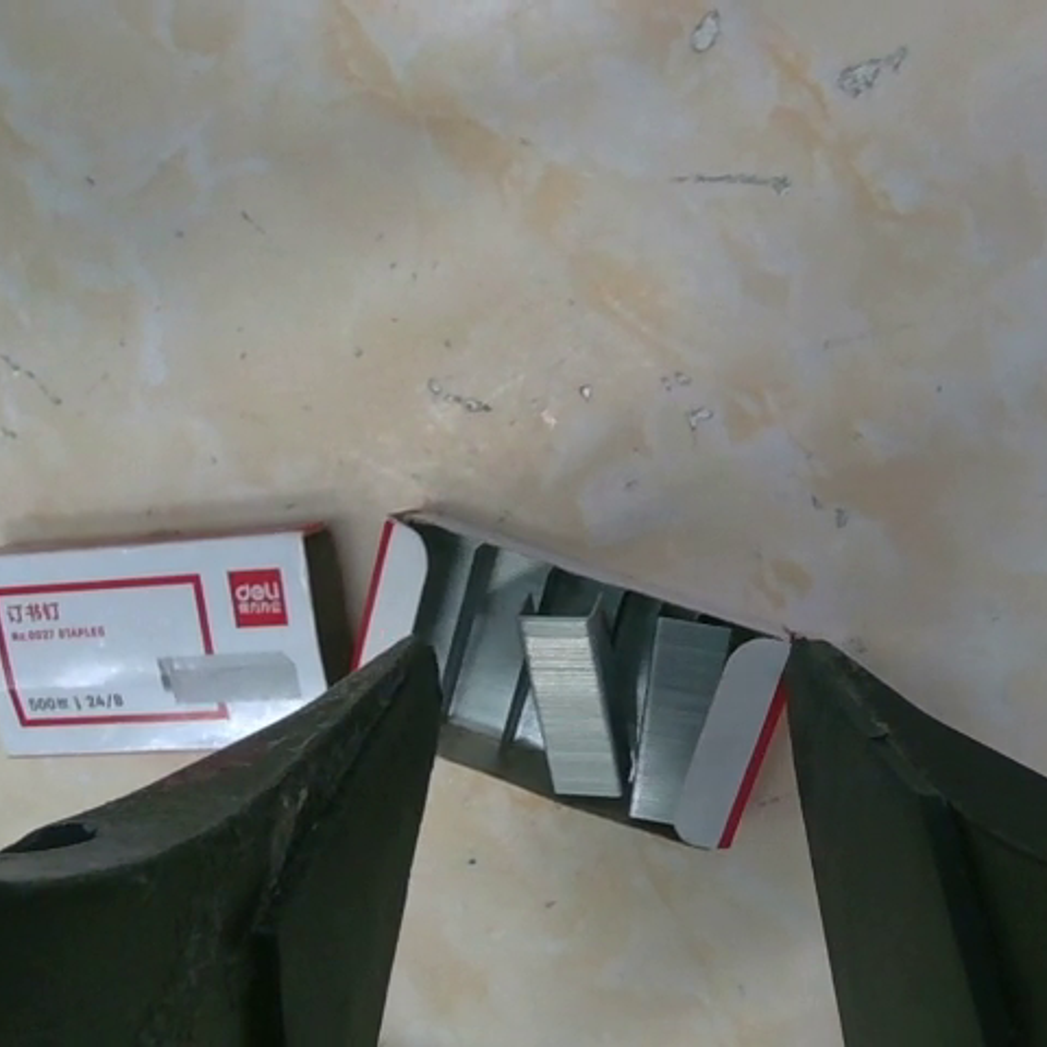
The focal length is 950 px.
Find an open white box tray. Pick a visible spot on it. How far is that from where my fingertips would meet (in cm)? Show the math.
Where the fingertips would meet: pixel (616, 660), depth ~ 14.9 cm
Open white box tray: pixel (709, 753), depth ~ 15.8 cm
Ahead = object depth - fingertip depth = 15.8 - 14.9 = 0.9 cm
Right of the fingertips ~ 1.5 cm
Down from the fingertips ~ 1.7 cm
Straight-line distance = sqrt(ahead**2 + right**2 + down**2) = sqrt(0.9**2 + 1.5**2 + 1.7**2) = 2.4 cm
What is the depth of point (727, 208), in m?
0.147
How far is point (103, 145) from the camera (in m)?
0.159
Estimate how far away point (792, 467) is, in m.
0.154
